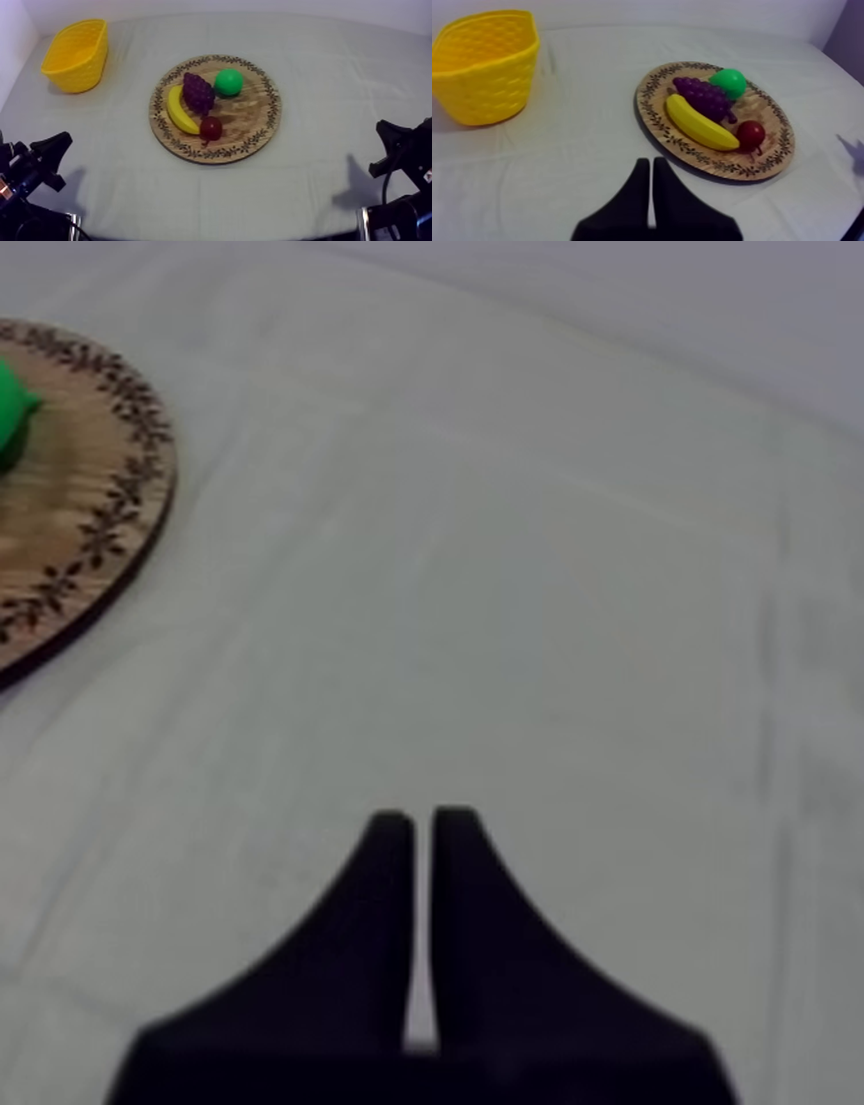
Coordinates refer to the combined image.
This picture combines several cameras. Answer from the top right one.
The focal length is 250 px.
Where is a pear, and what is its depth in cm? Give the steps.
Location: (727, 83)
Edges: (718, 71), (743, 93)
Apparent span = √((743 - 718)² + (93 - 71)²) = 33 px
Physical span ≈ 6.7 cm
Depth = focal length · physical span / apparent span = 250 · 6.7 / 33 = 50.8 cm
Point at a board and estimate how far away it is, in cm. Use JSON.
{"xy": [652, 105], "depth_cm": 43.8}
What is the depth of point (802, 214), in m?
0.32
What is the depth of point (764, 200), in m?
0.33
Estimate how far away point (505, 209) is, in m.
0.26
